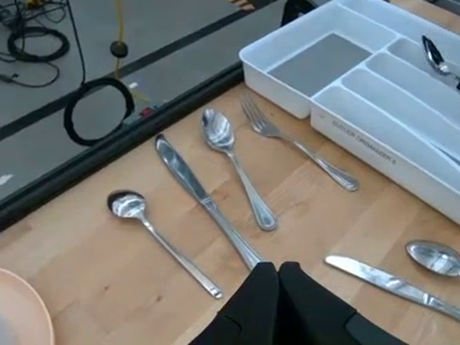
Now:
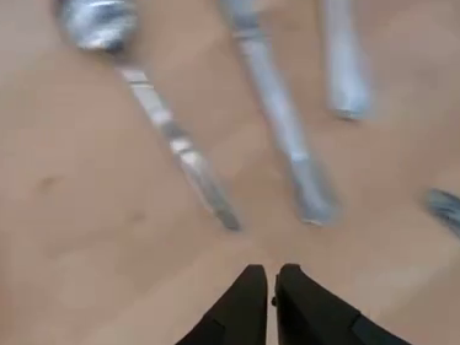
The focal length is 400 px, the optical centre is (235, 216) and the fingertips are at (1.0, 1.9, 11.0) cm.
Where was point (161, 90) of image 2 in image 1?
[166, 233]
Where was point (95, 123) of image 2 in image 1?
[131, 253]
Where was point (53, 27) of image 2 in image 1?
[103, 217]
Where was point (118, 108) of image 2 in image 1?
[143, 245]
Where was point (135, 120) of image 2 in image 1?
[154, 248]
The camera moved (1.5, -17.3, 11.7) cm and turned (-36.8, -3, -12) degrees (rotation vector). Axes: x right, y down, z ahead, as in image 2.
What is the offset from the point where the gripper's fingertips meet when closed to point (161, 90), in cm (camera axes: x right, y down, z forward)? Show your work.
Same point in image 1: (166, 233)
Lens distortion: small
Without the rotation = (166, 233) rotated by (36.8, 3, 12) degrees = (204, -72)
Parallax in y = -72 - 90 = -162 px
Pixels from centre = -72 - 216 = -288 px
Depth = (focal length × move down - pixels from centre × move ahead) / parallax = (400 × (-17.3) - (-288) × 11.7) / (-162) = (-6920 - (-3369.6)) / (-162) = -3550.4 / (-162) = 21.9 cm
Right of the camera = (x - centre x) × depth / focal length = (161 - 235) × 21.9 / 400 = -4.1 cm
Down from the camera = (y - centre y) × depth / focal length = (90 - 216) × 21.9 / 400 = -6.9 cm
Offset = (right, down, depth) - fingertips = (-4.1, -6.9, 21.9) - (1.0, 1.9, 11.0) = (-5.1, -8.8, 10.9) cm
Would closing now pinch that exact spot? no
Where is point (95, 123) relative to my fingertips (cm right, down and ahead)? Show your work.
Same point in image 1: (131, 253)
Lens distortion: small
Without the rotation = (131, 253) rotated by (36.8, 3, 12) degrees = (161, -52)
Parallax in y = -52 - 123 = -175 px
Pixels from centre = -52 - 216 = -268 px
Depth = (focal length × move down - pixels from centre × move ahead) / parallax = (400 × (-17.3) - (-268) × 11.7) / (-175) = (-6920 - (-3135.6)) / (-175) = -3784.4 / (-175) = 21.6 cm
Right of the camera = (x - centre x) × depth / focal length = (95 - 235) × 21.6 / 400 = -7.6 cm
Down from the camera = (y - centre y) × depth / focal length = (123 - 216) × 21.6 / 400 = -5.0 cm
Offset = (right, down, depth) - fingertips = (-7.6, -5.0, 21.6) - (1.0, 1.9, 11.0) = (-8.6, -6.9, 10.6) cm
Would closing now pinch that exact spot? no
